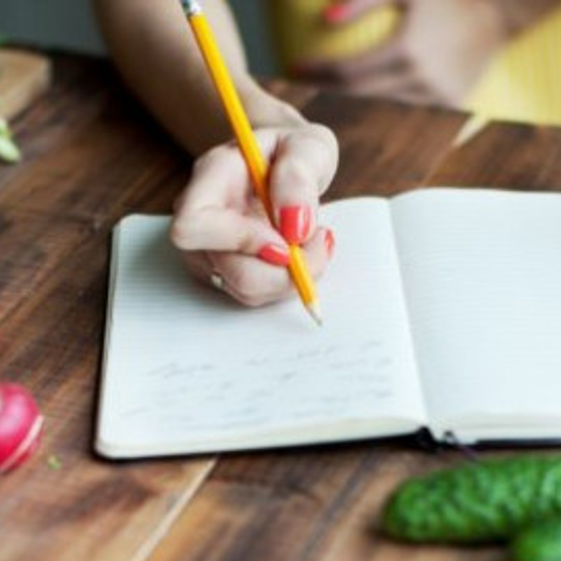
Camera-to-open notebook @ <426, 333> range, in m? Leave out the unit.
0.961
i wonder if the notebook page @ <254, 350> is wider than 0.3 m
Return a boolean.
false
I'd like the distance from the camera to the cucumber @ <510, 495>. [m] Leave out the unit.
0.852
